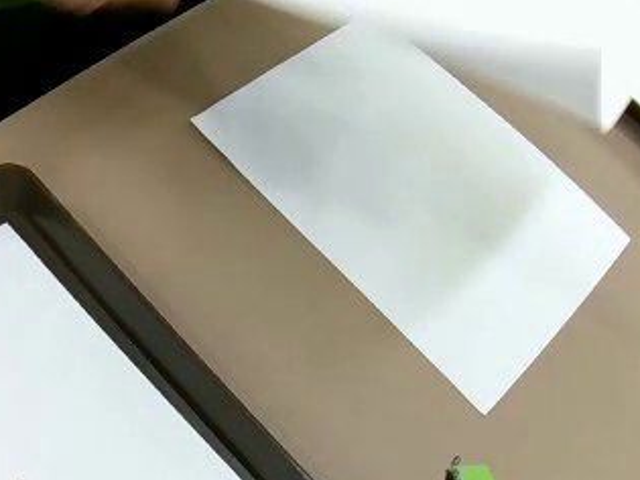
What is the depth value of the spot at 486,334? about 49.8 centimetres
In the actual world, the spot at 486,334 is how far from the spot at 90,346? about 26.5 centimetres
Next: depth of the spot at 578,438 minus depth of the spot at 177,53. about -9.5 centimetres
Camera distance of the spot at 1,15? about 63.4 centimetres
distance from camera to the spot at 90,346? about 43.2 centimetres
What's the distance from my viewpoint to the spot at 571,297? about 52.7 centimetres
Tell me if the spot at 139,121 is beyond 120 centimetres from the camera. no
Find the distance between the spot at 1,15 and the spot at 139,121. about 23.6 centimetres
